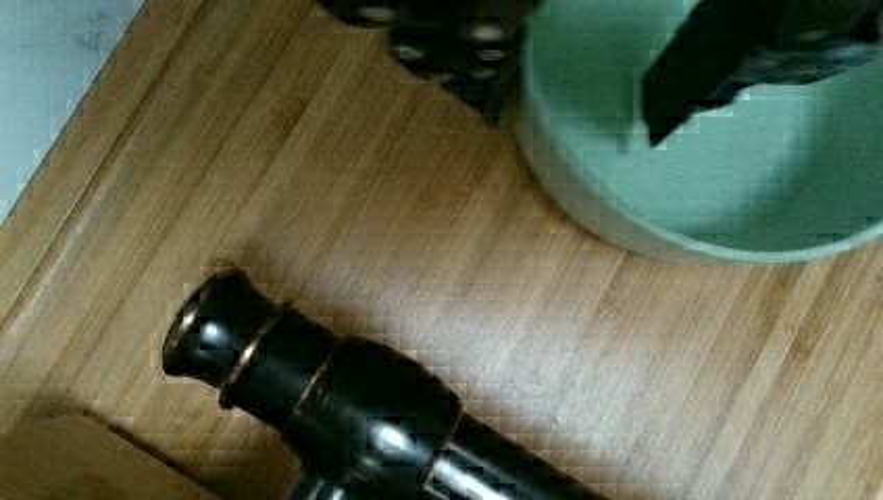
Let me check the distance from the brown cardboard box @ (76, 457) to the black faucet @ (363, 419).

approximately 0.087 metres

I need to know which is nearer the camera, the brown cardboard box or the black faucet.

the black faucet

